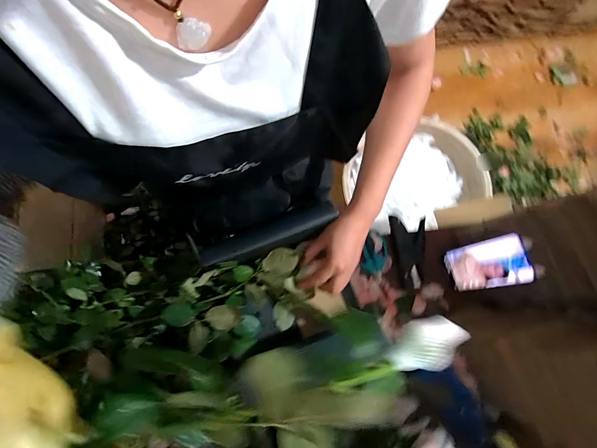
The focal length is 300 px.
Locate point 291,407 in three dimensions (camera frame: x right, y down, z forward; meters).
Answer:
(-0.005, 0.131, 0.217)

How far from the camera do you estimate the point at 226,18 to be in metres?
0.200

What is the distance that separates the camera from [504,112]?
1.800 meters

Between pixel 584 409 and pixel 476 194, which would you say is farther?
pixel 476 194

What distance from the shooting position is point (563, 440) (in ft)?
1.294

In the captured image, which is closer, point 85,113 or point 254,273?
point 85,113

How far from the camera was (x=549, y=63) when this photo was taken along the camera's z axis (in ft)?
5.812

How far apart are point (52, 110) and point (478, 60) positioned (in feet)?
7.416

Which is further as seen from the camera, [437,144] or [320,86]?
[437,144]

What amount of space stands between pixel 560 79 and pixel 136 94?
2.322 metres

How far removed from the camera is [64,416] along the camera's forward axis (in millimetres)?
238

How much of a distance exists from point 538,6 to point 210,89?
2064 mm

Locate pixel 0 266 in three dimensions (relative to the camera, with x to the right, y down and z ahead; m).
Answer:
(-0.282, 0.041, 0.288)

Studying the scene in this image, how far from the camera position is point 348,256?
0.458 m

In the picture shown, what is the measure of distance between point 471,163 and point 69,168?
1.374 meters

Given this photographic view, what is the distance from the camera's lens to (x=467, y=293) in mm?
592

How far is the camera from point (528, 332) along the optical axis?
421 millimetres

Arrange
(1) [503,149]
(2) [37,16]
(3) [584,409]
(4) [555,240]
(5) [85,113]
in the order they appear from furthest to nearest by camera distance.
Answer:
(1) [503,149], (4) [555,240], (3) [584,409], (5) [85,113], (2) [37,16]

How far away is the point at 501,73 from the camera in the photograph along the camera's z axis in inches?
71.93

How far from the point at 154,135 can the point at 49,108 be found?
6.3 cm

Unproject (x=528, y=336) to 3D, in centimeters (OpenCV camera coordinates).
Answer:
(31.7, 15.5, 42.0)

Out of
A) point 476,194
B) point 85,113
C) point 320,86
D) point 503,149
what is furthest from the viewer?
point 503,149

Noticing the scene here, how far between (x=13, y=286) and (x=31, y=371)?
100 millimetres
